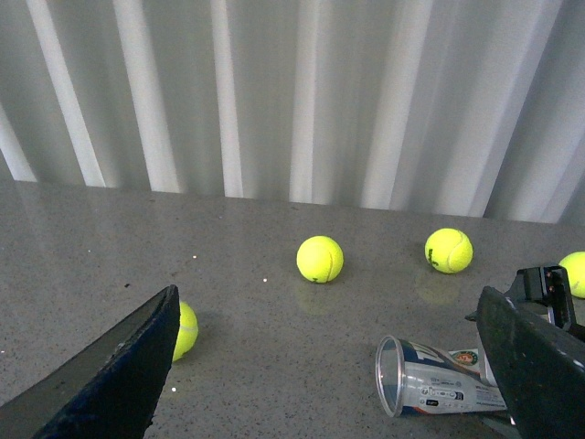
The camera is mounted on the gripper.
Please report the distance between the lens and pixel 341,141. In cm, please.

approximately 70.6 centimetres

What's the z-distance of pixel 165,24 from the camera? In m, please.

approximately 0.620 metres

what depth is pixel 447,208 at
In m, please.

approximately 0.752 metres

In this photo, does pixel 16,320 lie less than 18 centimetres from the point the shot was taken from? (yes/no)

no

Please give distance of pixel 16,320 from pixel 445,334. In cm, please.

approximately 54.8 centimetres

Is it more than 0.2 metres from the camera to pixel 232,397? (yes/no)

yes

